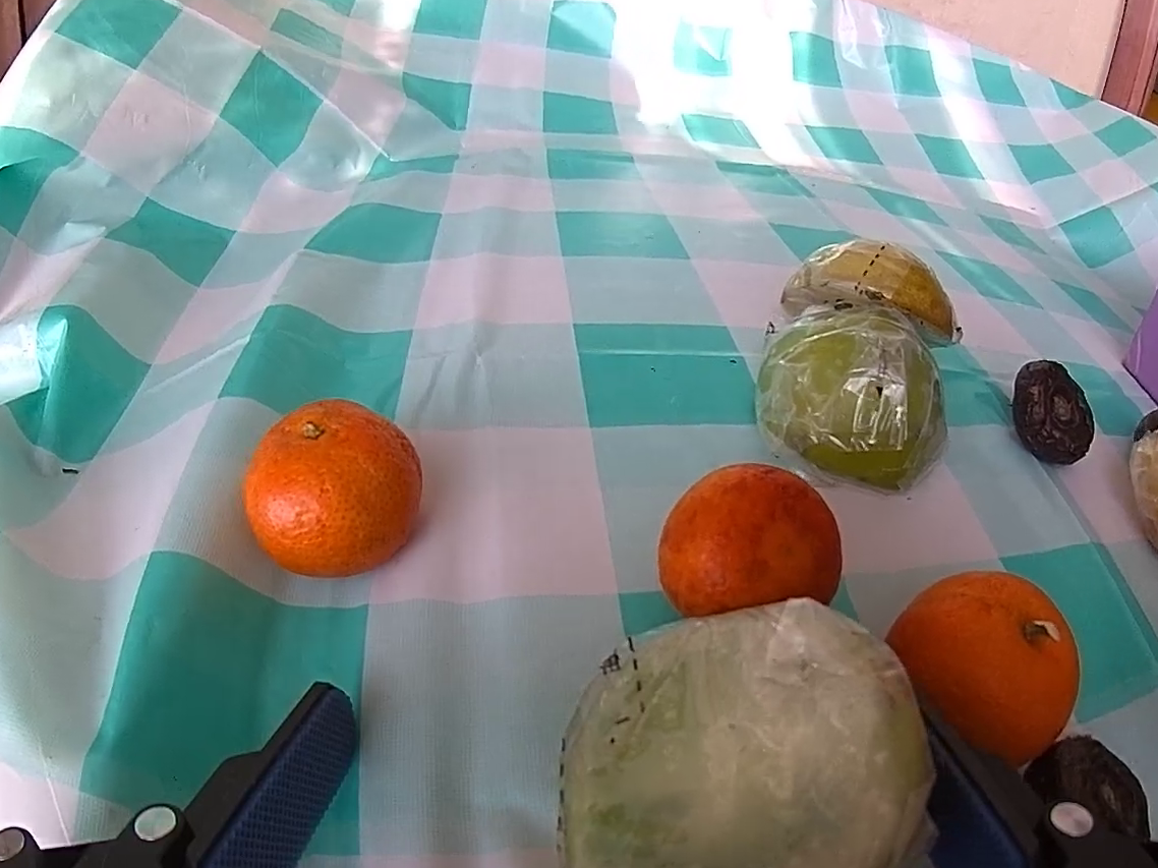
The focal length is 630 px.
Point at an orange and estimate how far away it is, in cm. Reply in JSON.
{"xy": [751, 535], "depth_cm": 11.6}
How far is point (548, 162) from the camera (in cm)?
34.7
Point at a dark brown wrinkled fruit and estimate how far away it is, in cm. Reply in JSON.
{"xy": [1051, 411], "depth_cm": 18.0}
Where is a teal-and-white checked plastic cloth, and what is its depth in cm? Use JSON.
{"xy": [508, 199], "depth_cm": 29.6}
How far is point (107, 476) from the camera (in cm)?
14.1
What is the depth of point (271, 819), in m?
0.076
